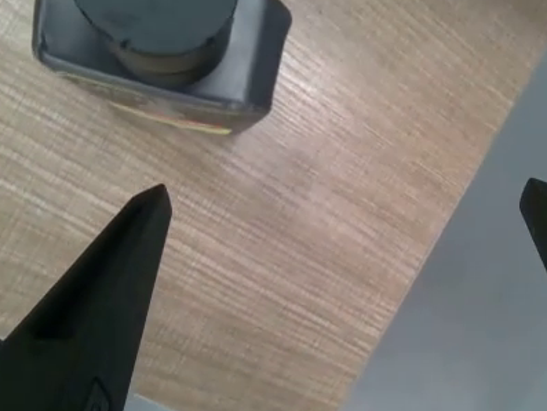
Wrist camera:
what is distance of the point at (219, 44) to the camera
9.9 cm
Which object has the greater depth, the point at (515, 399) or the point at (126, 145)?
the point at (515, 399)
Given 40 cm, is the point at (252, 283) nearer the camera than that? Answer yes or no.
yes
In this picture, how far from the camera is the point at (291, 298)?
23.4 cm
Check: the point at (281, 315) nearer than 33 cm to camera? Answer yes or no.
yes
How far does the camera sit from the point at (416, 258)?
24.4 cm
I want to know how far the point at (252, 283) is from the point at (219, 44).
15.0 cm
